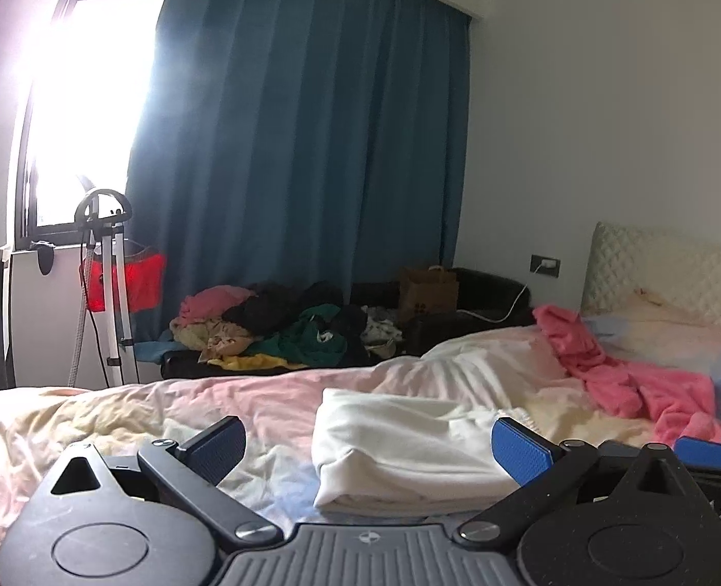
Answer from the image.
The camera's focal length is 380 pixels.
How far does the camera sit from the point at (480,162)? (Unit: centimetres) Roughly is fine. Its depth is about 203 centimetres.
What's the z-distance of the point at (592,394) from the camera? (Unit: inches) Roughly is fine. It's roughly 31 inches from the lens.
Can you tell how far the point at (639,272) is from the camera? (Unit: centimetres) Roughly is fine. It's 113 centimetres away.
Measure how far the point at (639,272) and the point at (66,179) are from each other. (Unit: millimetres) 2455 millimetres or so.
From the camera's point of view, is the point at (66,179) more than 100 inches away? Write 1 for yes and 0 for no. 0
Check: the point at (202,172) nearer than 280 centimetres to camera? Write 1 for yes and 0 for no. 1
